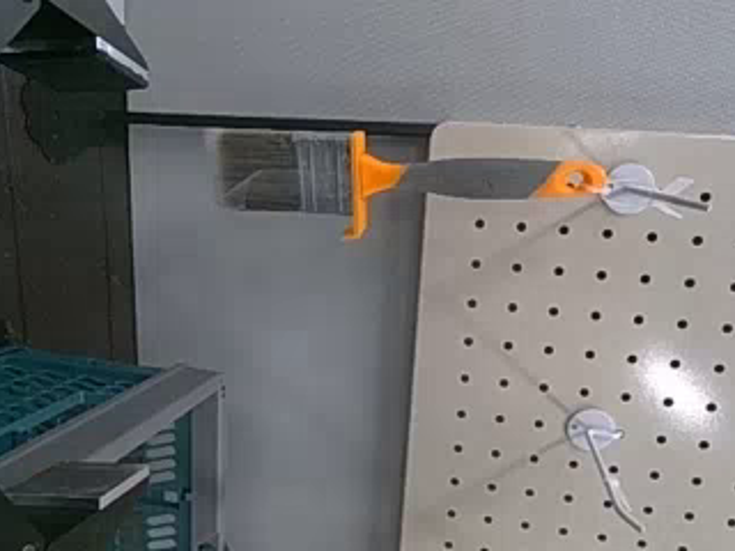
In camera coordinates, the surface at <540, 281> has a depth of 34.7 cm.
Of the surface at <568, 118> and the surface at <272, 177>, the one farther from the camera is the surface at <568, 118>.
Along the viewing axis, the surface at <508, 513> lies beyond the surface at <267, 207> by 6.8 cm.
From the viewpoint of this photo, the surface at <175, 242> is 43.8 cm away.
